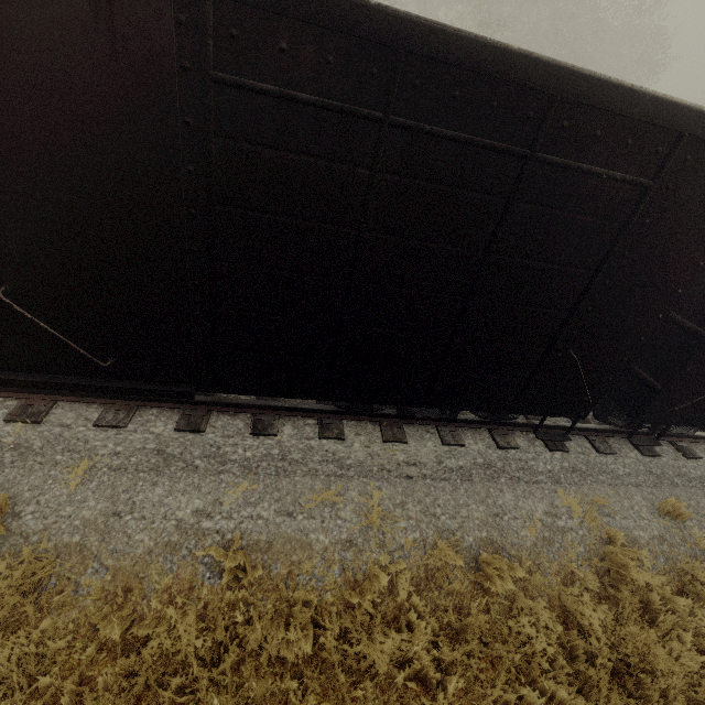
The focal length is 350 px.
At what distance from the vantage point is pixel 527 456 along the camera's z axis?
6074 millimetres

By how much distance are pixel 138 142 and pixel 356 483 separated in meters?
4.59

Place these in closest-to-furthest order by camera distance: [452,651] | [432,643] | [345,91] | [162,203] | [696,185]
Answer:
[345,91] < [162,203] < [696,185] < [452,651] < [432,643]

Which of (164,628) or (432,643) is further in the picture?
(432,643)

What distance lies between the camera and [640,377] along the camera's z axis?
18.0ft

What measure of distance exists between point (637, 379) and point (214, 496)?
21.4 ft

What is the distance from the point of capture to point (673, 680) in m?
3.96

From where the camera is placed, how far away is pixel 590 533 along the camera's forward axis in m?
5.23

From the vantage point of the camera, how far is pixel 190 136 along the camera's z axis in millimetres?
2729

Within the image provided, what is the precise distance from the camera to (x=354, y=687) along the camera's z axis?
3703 millimetres

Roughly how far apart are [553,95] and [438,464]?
4733mm

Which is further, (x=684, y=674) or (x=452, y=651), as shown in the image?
(x=684, y=674)

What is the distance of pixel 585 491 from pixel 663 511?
125 cm

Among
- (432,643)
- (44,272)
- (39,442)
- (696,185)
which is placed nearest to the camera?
(44,272)

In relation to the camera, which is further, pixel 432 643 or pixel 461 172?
pixel 432 643

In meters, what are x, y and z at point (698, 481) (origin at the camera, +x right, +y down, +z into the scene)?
(6.48, 2.42, 6.59)

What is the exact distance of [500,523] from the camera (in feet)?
16.6

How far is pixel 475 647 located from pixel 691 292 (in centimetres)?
546

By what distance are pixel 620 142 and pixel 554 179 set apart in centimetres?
59

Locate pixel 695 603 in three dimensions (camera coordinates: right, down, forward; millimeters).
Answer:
(4848, 3541, 4980)

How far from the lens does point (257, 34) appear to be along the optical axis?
8.00 feet

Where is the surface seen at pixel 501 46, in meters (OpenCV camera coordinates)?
(1.10, -2.25, 2.59)

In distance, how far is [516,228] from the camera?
346cm
